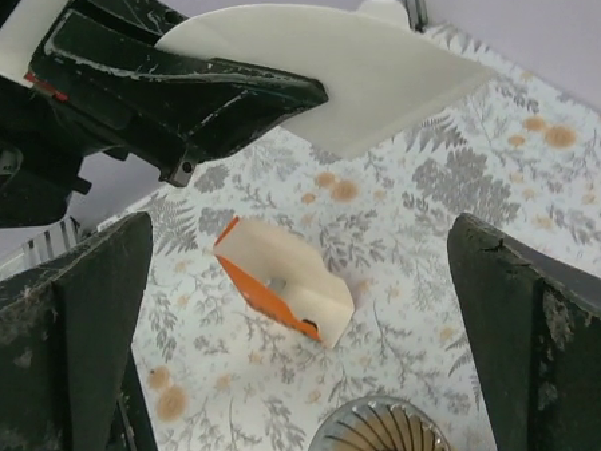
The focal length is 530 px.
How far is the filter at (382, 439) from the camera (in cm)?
40.2
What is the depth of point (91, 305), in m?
0.107
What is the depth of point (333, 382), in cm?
58.3
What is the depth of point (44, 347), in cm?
8.8
